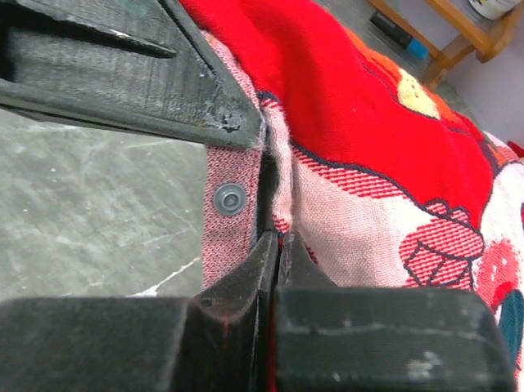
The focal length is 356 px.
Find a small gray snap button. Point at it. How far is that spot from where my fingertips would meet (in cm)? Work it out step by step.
Where the fingertips would meet: at (284, 239), depth ≈ 14.9 cm
Small gray snap button: at (230, 197), depth ≈ 12.0 cm
Ahead = object depth - fingertip depth = 12.0 - 14.9 = -2.9 cm
Right of the fingertips ≈ -1.7 cm
Down from the fingertips ≈ -1.7 cm
Distance = √(ahead² + right² + down²) = √((-2.9)² + (-1.7)² + (-1.7)²) = 3.8 cm
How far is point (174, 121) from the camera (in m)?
0.107
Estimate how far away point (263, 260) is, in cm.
10.7
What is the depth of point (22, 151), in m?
0.336
